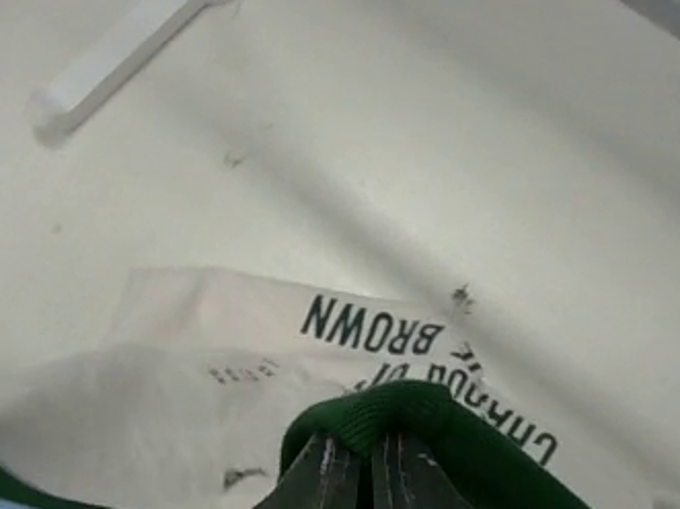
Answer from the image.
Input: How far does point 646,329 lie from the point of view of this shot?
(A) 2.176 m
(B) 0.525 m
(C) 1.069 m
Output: B
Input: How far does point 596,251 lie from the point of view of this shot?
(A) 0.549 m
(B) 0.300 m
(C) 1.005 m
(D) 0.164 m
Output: A
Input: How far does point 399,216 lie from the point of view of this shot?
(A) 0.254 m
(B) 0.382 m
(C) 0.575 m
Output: C
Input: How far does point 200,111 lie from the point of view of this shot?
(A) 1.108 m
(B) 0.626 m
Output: B
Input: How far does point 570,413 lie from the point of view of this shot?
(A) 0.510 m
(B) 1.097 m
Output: A
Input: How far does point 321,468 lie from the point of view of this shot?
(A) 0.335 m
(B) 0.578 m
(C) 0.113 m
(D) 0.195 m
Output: C
